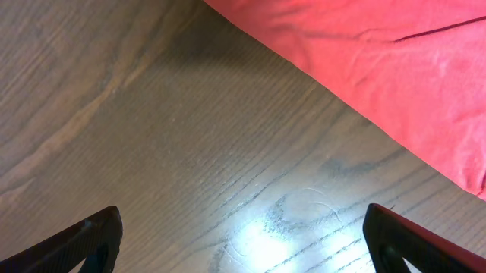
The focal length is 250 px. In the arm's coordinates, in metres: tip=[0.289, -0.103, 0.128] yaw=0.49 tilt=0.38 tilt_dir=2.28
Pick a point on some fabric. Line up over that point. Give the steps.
Fabric: pixel (393, 52)
Spot straight below the gripper: (254, 163)
Error right in the image ~ 0.119 m
Error up in the image ~ 0.101 m
Image right, in the arm's axes = (cos(yaw), sin(yaw)) = (cos(0.49), sin(0.49)) = (0.882, 0.471)
Image up, in the arm's axes = (-sin(yaw), cos(yaw)) = (-0.471, 0.882)
Move = error right * image right + error up * image up = 0.119 * (0.882, 0.471) + 0.101 * (-0.471, 0.882) = (0.057, 0.145) m
Target = tip + move = (0.289, -0.103) + (0.057, 0.145) = (0.346, 0.042) m
Distance to move = sqrt(0.057**2 + 0.145**2) = 0.156 m
Lined up before moving (within 0.02 m)? 0.156 >= 0.02, so no
